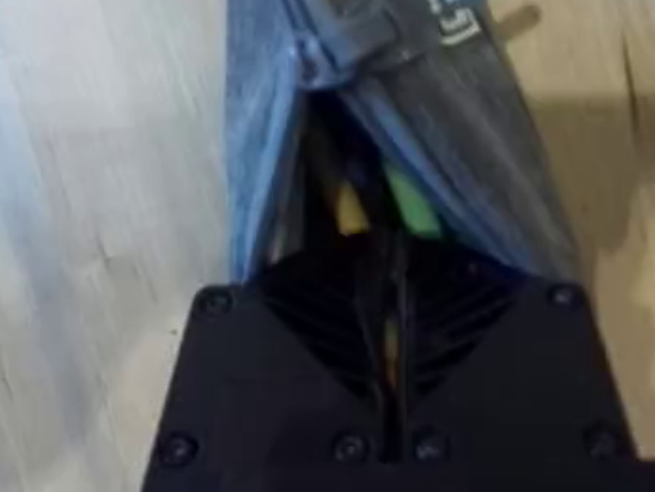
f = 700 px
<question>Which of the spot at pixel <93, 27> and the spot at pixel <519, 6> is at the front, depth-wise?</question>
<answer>spot at pixel <519, 6></answer>
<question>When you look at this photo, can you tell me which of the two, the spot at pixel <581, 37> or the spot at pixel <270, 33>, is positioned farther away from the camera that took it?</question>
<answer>spot at pixel <581, 37></answer>
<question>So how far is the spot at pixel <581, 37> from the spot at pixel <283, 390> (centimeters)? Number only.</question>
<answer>16.4</answer>
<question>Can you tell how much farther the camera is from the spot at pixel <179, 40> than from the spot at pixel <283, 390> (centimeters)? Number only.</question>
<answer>12.6</answer>
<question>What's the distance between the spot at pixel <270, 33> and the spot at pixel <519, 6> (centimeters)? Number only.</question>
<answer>10.1</answer>
